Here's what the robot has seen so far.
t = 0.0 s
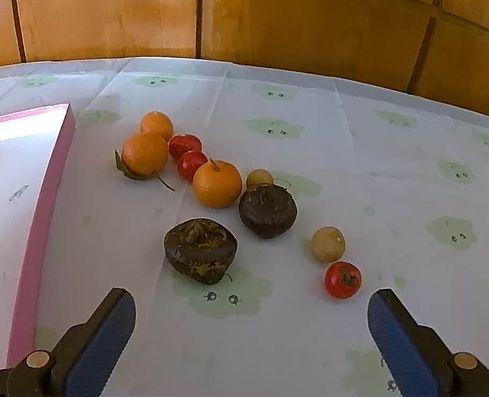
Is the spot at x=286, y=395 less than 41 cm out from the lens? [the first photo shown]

yes

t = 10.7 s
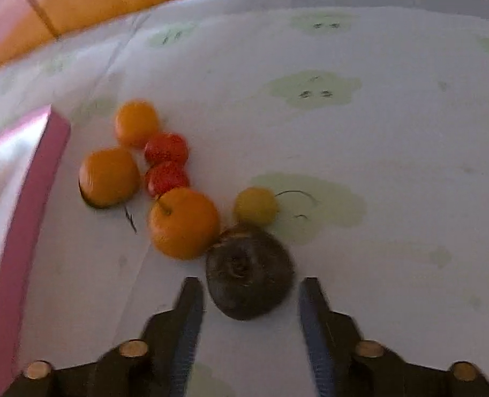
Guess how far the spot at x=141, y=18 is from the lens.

39.6 cm

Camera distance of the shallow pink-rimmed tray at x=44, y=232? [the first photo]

22.0 cm

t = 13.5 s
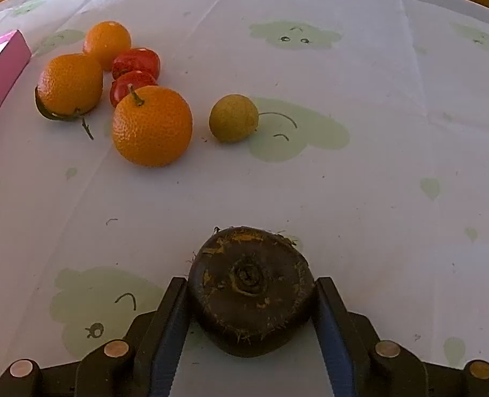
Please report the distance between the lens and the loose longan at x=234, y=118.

15.5 cm

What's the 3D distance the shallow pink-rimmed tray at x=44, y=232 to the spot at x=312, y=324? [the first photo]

20.8 cm

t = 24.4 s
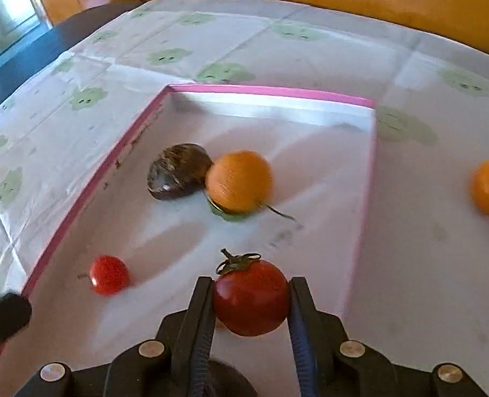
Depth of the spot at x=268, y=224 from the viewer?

21.3 cm

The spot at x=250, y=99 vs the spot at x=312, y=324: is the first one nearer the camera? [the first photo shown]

no

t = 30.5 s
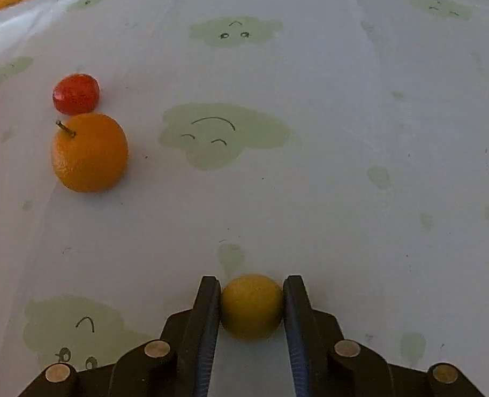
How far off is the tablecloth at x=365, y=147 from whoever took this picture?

15.7 cm

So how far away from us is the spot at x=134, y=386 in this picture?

6.4 cm

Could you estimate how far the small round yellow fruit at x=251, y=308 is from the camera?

10.8 cm

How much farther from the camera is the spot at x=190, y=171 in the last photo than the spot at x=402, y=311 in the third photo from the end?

4.3 cm

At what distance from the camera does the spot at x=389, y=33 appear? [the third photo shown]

22.4 cm

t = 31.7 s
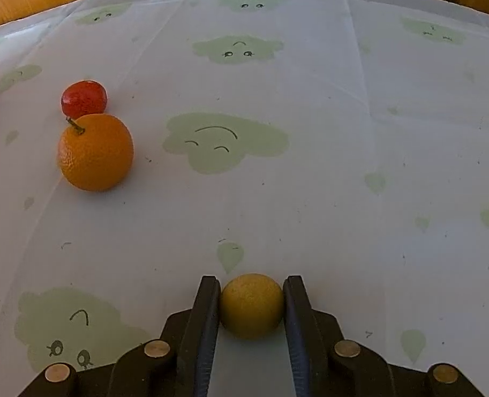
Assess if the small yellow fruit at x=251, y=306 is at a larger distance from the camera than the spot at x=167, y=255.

no

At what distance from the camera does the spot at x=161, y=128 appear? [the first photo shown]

31.3 cm

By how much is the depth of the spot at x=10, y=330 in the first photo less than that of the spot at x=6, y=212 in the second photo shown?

12.4 cm

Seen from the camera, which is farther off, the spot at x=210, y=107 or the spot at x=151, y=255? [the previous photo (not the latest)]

the spot at x=210, y=107

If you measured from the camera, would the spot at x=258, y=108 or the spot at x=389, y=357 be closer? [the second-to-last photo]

the spot at x=389, y=357

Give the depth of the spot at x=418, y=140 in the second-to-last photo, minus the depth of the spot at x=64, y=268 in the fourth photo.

-5.7 cm

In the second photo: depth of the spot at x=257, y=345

15.6 cm

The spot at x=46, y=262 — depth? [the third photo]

13.4 cm

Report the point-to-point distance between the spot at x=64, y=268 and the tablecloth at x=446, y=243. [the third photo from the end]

26.5 cm

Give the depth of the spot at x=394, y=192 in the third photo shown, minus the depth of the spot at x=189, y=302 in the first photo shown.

-6.3 cm

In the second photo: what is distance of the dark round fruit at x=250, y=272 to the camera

14.9 cm

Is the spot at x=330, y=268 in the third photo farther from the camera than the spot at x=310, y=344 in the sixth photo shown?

yes

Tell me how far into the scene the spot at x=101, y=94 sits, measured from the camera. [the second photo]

31.6 cm

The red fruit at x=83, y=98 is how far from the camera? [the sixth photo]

18.4 cm

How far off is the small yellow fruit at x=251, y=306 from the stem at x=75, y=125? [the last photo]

11.5 cm

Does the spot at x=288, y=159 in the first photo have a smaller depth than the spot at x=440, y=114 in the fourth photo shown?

no

